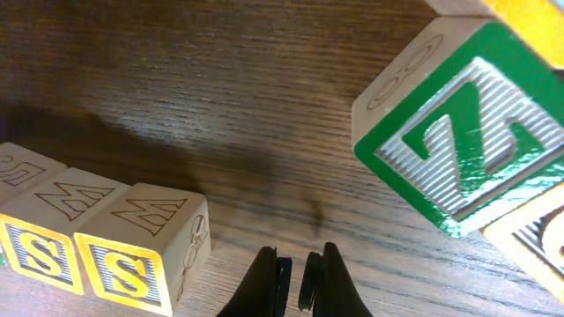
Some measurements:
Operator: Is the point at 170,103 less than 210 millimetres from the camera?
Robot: yes
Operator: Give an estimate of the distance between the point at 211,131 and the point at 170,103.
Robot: approx. 16 millimetres
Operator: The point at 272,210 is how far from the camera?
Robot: approx. 105 millimetres
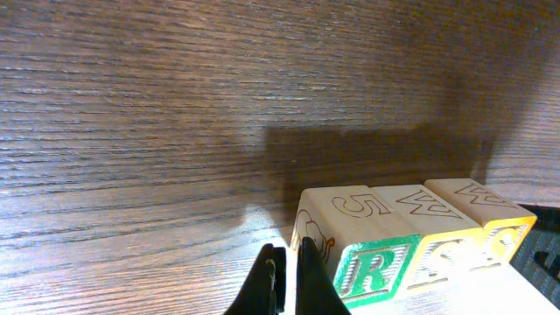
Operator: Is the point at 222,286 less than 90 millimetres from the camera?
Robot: no
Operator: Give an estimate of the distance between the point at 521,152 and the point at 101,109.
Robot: approx. 185 millimetres
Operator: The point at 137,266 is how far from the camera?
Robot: approx. 97 millimetres
